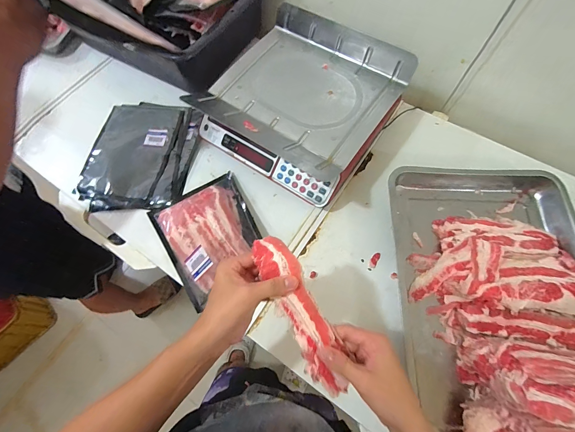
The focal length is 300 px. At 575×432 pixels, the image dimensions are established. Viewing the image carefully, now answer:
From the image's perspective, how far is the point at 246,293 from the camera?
35.8 centimetres

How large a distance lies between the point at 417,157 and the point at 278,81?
0.357 m

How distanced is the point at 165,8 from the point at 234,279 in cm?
65.9

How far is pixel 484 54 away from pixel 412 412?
0.650 meters

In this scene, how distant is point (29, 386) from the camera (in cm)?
139.7

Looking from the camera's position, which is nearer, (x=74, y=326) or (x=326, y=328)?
(x=326, y=328)

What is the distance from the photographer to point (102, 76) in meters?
0.805

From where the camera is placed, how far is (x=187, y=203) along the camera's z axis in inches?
24.19

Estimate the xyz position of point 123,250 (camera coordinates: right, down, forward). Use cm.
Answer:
(-34.6, 7.2, 61.6)

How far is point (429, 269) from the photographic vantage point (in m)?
0.558

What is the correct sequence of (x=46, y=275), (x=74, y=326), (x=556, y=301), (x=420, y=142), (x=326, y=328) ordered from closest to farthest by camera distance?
(x=326, y=328) < (x=556, y=301) < (x=420, y=142) < (x=46, y=275) < (x=74, y=326)

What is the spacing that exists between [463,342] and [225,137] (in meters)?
0.604

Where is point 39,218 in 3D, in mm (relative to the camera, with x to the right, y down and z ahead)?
(-836, 8, 979)

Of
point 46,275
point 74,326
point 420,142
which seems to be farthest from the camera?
point 74,326

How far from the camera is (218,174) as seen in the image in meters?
0.672

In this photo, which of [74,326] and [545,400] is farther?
[74,326]

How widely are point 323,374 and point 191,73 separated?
0.654 meters

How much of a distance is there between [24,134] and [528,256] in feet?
3.755

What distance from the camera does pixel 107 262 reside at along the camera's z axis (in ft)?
4.181

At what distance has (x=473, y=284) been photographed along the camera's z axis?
20.20 inches

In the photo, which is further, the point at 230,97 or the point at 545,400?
the point at 230,97

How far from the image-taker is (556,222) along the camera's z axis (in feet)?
1.905

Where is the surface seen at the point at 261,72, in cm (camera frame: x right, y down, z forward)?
(-5.8, -31.8, 64.8)
